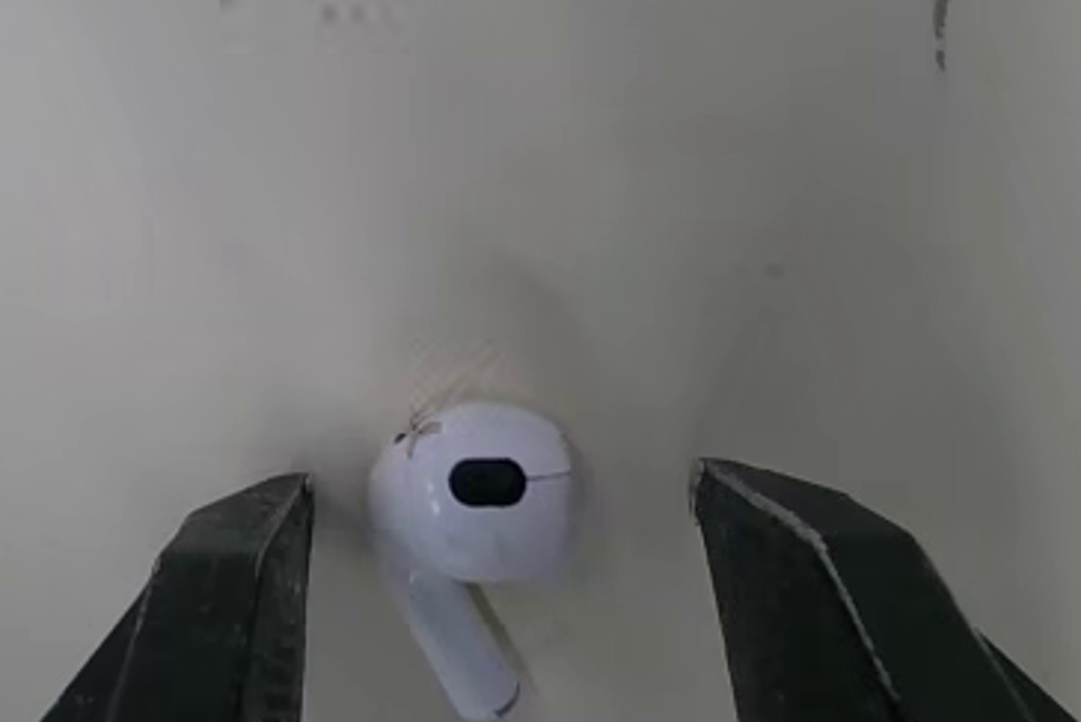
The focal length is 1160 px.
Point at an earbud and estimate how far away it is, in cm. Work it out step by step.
Pixel: (473, 491)
Edges: (381, 563), (559, 563)
Apparent span = 559 - 381 = 178 px
Physical span ≈ 1.6 cm
Depth = focal length * physical span / apparent span = 1160 * 1.6 / 178 = 10.4 cm
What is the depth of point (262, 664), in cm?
7.4
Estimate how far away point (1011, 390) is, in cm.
10.1
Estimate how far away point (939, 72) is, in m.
0.093
